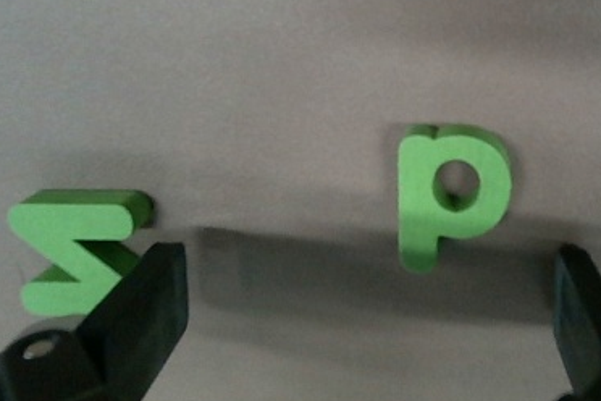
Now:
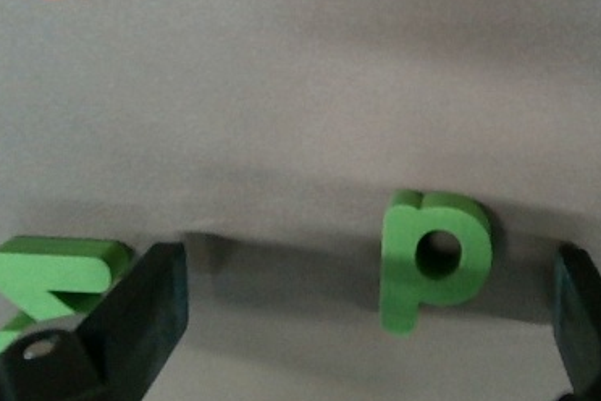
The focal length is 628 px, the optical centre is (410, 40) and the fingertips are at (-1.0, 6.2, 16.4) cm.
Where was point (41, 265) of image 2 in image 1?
[66, 215]
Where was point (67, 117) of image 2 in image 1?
[83, 68]
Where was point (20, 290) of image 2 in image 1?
[47, 240]
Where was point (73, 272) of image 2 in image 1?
[97, 220]
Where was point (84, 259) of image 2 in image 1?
[107, 207]
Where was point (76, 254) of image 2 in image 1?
[99, 203]
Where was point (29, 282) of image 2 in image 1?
[56, 232]
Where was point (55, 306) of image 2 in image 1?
[81, 256]
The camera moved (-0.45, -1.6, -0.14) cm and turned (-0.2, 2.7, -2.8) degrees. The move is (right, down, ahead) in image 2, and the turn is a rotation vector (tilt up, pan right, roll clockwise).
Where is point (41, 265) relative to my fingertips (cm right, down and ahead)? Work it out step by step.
In image 1: (66, 215)
Lens distortion: small
Corrected for the turn = (66, 215) rotated by (0.2, -2.7, 2.8) degrees = (18, 199)
Parallax in y = 199 - 265 = -66 px
Pixels from centre = 199 - 40 = 159 px
Depth = (focal length × move down - pixels from centre × move ahead) / parallax = (628 × (-1.6) - 159 × (-0.14)) / (-66) = (-1004.8 - (-22.26)) / (-66) = -982.54 / (-66) = 14.9 cm
Right of the camera = (x - centre x) × depth / focal length = (41 - 410) × 14.9 / 628 = -8.8 cm
Down from the camera = (y - centre y) × depth / focal length = (265 - 40) × 14.9 / 628 = 5.3 cm
Offset = (right, down, depth) - fingertips = (-8.8, 5.3, 14.9) - (-1.0, 6.2, 16.4) = (-7.8, -0.9, -1.5) cm
Between the fingers? no
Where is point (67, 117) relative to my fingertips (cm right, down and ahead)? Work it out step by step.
In image 1: (83, 68)
Lens distortion: small
Corrected for the turn = (83, 68) rotated by (0.2, -2.7, 2.8) degrees = (43, 49)
Parallax in y = 49 - 117 = -68 px
Pixels from centre = 49 - 40 = 9 px
Depth = (focal length × move down - pixels from centre × move ahead) / parallax = (628 × (-1.6) - 9 × (-0.14)) / (-68) = (-1004.8 - (-1.26)) / (-68) = -1003.54 / (-68) = 14.8 cm
Right of the camera = (x - centre x) × depth / focal length = (67 - 410) × 14.8 / 628 = -8.1 cm
Down from the camera = (y - centre y) × depth / focal length = (117 - 40) × 14.8 / 628 = 1.8 cm
Offset = (right, down, depth) - fingertips = (-8.1, 1.8, 14.8) - (-1.0, 6.2, 16.4) = (-7.1, -4.4, -1.6) cm
Between the fingers? no
